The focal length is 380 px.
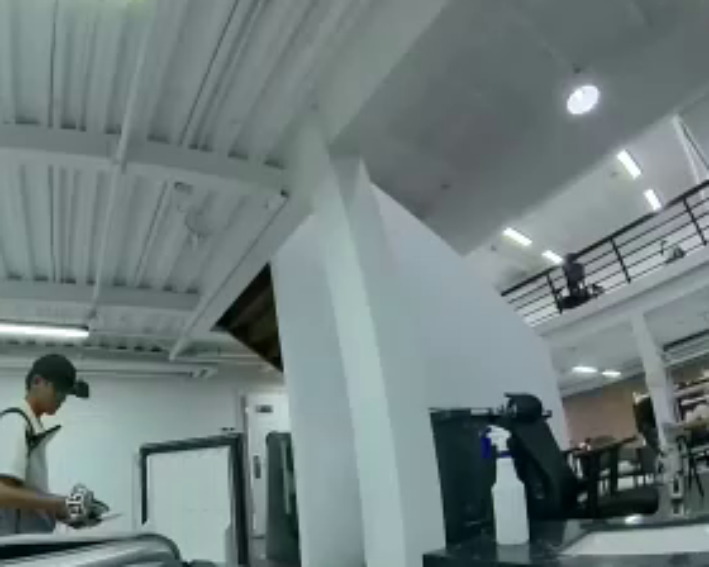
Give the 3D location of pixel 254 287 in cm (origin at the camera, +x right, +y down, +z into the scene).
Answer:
(-80.2, 1.3, 313.7)

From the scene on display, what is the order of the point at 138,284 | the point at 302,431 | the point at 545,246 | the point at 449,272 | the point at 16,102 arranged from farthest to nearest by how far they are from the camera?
1. the point at 545,246
2. the point at 449,272
3. the point at 138,284
4. the point at 302,431
5. the point at 16,102

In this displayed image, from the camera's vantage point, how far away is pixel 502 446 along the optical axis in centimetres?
90.9

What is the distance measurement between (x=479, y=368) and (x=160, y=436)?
3.27m

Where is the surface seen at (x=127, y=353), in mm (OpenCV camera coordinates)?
(-2457, 689, 3677)

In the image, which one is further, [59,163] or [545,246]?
[545,246]

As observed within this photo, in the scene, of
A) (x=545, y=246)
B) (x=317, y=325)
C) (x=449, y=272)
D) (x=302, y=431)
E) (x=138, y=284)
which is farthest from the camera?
(x=545, y=246)

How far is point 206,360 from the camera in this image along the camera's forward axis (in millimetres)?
3969

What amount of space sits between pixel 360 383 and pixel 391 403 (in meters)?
0.16

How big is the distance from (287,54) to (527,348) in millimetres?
3601

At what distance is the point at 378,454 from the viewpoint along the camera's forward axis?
1320 mm

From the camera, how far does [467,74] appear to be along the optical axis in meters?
4.90

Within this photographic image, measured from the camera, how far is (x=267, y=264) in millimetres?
2851

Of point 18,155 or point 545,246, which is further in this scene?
point 545,246

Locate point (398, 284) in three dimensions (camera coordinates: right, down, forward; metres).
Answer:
(0.184, 0.004, 1.703)

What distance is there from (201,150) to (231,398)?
3240 mm

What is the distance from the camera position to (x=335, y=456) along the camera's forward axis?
209.1 cm

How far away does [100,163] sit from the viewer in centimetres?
162.1

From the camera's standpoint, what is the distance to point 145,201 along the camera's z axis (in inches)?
85.32

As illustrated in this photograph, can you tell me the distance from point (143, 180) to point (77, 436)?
283.6 cm

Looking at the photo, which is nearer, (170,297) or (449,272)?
(170,297)

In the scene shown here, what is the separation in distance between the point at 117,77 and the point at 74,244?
4.467 ft

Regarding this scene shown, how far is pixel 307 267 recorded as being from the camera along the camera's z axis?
2.56 m
